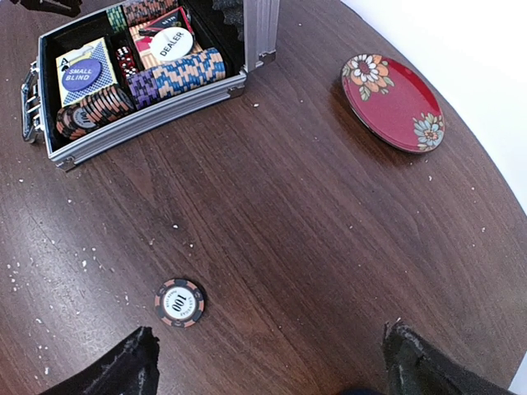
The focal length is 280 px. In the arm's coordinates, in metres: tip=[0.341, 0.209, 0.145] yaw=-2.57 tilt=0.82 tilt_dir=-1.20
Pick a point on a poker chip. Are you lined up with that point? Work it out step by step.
Poker chip: at (179, 300)
Spot straight below the gripper: (239, 322)
Error right in the image ≈ -0.049 m
Error up in the image ≈ 0.017 m
Image right, in the arm's axes = (cos(yaw), sin(yaw)) = (cos(-2.57), sin(-2.57)) = (-0.841, -0.541)
Image up, in the arm's axes = (-sin(yaw), cos(yaw)) = (0.541, -0.841)
Move = error right * image right + error up * image up = -0.049 * (-0.841, -0.541) + 0.017 * (0.541, -0.841) = (0.050, 0.012) m
Goal = tip + move = (0.341, 0.209) + (0.050, 0.012) = (0.391, 0.221) m
Distance to move = sqrt(0.050^2 + 0.012^2) = 0.051 m
Lined up (within 0.02 m)? 0.051 >= 0.02, so no
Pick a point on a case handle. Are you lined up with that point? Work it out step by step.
Case handle: at (31, 125)
Spot straight below the gripper: (239, 322)
Error right in the image ≈ -0.232 m
Error up in the image ≈ 0.172 m
Image right, in the arm's axes = (cos(yaw), sin(yaw)) = (cos(-2.57), sin(-2.57)) = (-0.841, -0.541)
Image up, in the arm's axes = (-sin(yaw), cos(yaw)) = (0.541, -0.841)
Move = error right * image right + error up * image up = -0.232 * (-0.841, -0.541) + 0.172 * (0.541, -0.841) = (0.288, -0.019) m
Goal = tip + move = (0.341, 0.209) + (0.288, -0.019) = (0.629, 0.190) m
Distance to move = sqrt(0.288^2 + (-0.019)^2) = 0.289 m
Lined up (within 0.02 m)? 0.289 >= 0.02, so no
